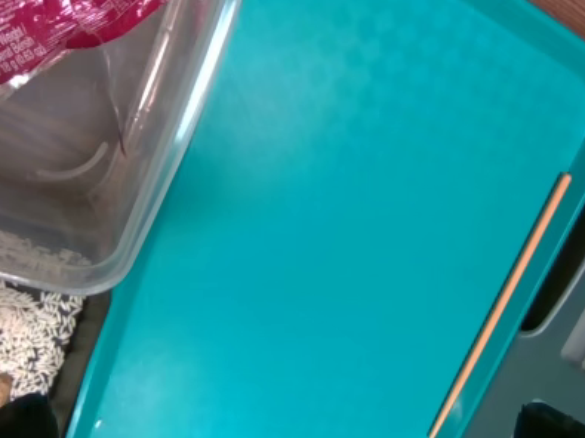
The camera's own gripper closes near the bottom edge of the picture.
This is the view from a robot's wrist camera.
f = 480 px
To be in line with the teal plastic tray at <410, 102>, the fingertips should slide 8 cm right.
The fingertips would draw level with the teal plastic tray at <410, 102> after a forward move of 25 cm.
